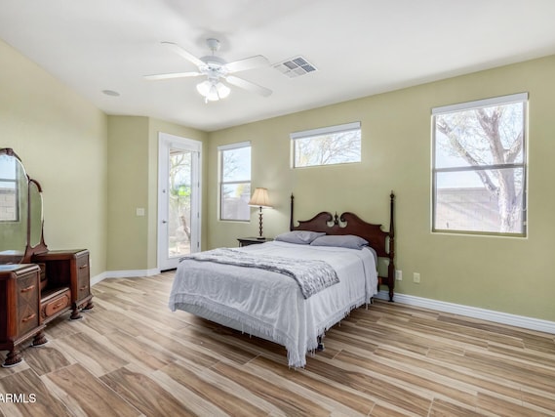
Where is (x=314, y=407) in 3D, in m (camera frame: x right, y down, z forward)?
(0.23, 1.23, 1.79)

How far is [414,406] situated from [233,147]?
479 cm

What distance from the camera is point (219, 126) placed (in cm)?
563

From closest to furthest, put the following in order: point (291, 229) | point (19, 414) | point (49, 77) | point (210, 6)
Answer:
point (19, 414) → point (210, 6) → point (49, 77) → point (291, 229)

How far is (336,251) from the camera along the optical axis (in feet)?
11.4

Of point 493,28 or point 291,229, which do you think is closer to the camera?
point 493,28

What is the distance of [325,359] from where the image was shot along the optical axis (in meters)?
2.34

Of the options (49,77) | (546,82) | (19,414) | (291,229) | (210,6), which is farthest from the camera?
(291,229)

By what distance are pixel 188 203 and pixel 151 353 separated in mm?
3617

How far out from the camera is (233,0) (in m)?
2.17

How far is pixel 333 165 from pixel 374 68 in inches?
56.8

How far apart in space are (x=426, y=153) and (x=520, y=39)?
1312mm

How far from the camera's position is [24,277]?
2408 mm

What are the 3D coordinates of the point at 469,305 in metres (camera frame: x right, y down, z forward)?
(2.17, 1.09, 3.27)

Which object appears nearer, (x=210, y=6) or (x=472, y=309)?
(x=210, y=6)

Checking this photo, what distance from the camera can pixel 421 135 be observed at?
3.57 metres

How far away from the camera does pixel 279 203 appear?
16.1 ft

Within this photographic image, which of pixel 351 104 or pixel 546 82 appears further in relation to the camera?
pixel 351 104

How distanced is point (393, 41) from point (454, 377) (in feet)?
9.30

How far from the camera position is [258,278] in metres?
2.47

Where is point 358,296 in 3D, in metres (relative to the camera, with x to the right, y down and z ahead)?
(0.88, 0.95, 3.15)

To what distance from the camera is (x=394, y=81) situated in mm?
3518

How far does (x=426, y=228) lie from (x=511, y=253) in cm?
84
